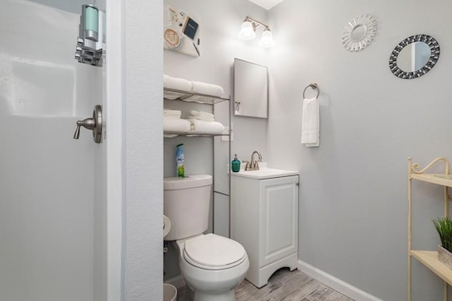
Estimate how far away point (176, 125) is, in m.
1.401
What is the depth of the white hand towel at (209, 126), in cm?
154.6
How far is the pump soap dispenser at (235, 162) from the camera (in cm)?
188.3
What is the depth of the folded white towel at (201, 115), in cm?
159.5
